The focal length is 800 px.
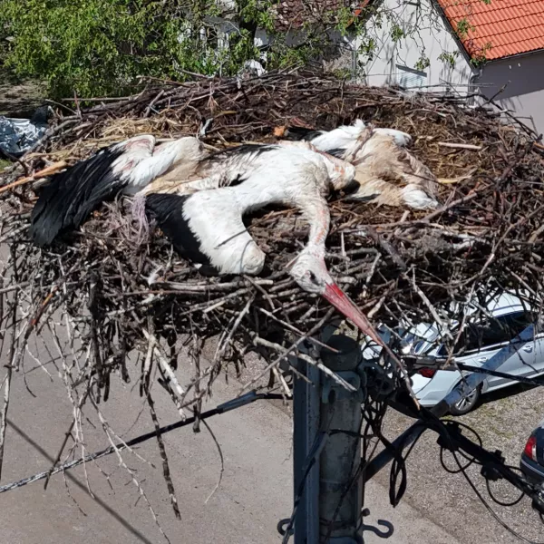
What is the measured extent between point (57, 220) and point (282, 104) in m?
1.96

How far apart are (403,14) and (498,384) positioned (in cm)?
602

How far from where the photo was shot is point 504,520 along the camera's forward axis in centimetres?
771

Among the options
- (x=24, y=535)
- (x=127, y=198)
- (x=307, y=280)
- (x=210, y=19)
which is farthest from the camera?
(x=210, y=19)

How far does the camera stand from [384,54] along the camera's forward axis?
12883 mm

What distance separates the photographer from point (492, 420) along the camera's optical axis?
905 cm

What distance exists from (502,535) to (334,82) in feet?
15.6

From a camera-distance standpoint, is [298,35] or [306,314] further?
[298,35]

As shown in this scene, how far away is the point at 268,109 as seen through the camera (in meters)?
4.78

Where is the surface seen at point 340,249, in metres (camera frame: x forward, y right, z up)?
(3.33, 0.29, 0.09)

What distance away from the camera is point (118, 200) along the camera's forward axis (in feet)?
11.9

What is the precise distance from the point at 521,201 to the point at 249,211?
1274mm

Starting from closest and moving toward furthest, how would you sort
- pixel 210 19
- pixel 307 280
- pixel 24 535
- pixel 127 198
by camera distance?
pixel 307 280 < pixel 127 198 < pixel 24 535 < pixel 210 19

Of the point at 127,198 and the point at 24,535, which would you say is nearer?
the point at 127,198

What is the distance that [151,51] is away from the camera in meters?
11.0

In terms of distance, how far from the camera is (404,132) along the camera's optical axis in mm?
4648

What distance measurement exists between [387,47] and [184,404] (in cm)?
1087

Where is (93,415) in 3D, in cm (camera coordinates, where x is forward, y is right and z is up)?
(909, -203, -163)

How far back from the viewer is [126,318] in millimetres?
3092

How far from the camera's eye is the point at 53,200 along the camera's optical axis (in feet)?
11.6

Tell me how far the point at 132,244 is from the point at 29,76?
1753 cm

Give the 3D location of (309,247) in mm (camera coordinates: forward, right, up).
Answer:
(3201, 151, 100)

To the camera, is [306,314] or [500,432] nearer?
[306,314]
